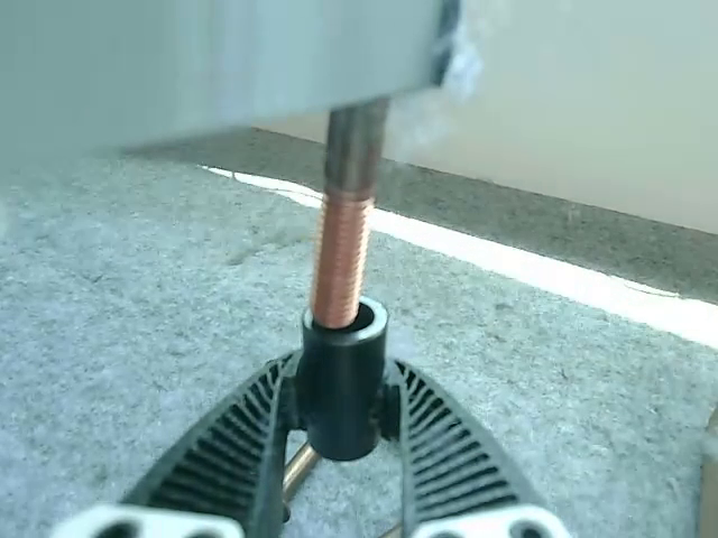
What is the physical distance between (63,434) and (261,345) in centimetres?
10.5

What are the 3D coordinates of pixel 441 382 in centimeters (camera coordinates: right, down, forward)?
(3.8, 6.1, 27.3)

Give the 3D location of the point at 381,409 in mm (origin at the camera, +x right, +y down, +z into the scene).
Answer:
(2, 32, 116)

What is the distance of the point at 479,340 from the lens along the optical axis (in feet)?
0.989

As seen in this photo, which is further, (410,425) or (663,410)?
(663,410)

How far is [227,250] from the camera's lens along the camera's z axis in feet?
1.255

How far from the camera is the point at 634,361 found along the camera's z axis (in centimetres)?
28.7

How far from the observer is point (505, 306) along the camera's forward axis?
1.078 feet

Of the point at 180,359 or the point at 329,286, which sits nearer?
the point at 329,286

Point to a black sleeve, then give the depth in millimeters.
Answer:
(339, 382), 109 millimeters

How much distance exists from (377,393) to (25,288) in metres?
0.329

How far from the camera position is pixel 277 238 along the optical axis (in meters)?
0.396

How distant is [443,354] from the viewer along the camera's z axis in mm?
291

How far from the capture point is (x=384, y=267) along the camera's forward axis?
0.364 metres

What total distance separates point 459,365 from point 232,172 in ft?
1.062

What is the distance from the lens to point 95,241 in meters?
0.394

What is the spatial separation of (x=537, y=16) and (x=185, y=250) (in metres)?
0.326

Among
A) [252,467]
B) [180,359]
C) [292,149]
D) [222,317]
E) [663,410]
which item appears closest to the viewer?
[252,467]
